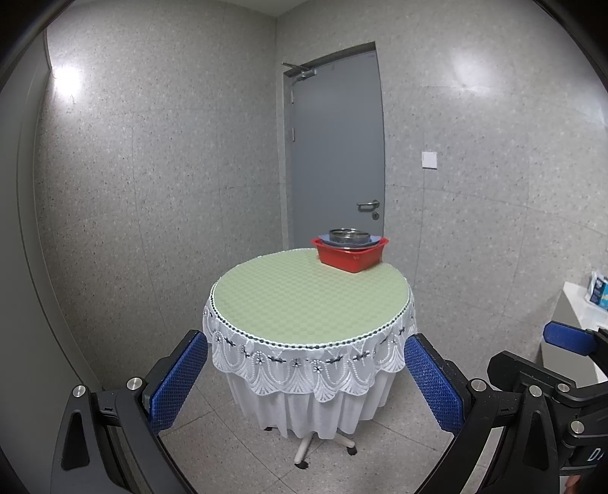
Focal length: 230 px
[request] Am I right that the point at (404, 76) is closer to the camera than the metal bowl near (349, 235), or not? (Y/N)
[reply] N
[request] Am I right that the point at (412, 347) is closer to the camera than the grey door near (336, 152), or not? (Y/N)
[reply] Y
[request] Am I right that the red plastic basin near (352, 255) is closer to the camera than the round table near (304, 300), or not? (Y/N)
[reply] N
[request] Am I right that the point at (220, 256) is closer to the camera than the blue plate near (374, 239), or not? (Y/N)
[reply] N
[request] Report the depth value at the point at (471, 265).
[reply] 108.2 centimeters
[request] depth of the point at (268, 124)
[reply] 169.8 centimeters
